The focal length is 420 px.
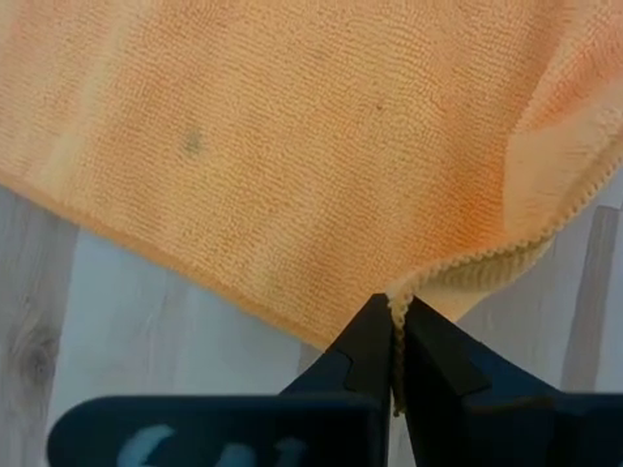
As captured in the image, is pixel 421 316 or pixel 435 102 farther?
pixel 435 102

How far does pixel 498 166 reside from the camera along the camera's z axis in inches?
5.49

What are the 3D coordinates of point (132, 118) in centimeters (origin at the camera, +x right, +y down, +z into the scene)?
(-6.4, -4.1, 15.8)

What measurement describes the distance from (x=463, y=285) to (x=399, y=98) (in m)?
0.07

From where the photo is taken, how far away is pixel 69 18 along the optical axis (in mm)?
162

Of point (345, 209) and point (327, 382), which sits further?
point (345, 209)

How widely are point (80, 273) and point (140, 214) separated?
0.03 meters

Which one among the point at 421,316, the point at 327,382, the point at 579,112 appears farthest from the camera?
the point at 579,112

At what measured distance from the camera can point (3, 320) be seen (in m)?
0.17

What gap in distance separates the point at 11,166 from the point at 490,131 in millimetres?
174

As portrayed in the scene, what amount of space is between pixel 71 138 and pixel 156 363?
0.286 feet

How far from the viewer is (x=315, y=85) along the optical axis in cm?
14.9

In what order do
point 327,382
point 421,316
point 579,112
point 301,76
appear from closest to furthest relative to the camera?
1. point 327,382
2. point 421,316
3. point 579,112
4. point 301,76

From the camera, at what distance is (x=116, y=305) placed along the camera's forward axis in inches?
6.26

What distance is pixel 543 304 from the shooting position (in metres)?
0.14

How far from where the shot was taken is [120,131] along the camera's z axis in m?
0.16

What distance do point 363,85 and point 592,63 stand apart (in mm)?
76

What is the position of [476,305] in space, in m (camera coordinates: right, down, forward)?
(0.057, 0.025, 0.140)

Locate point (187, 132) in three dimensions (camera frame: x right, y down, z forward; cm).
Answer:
(-4.4, -3.6, 15.6)

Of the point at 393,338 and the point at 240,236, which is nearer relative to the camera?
the point at 393,338

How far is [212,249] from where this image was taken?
15.4 centimetres

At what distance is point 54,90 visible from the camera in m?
0.16

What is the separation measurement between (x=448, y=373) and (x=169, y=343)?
119 millimetres
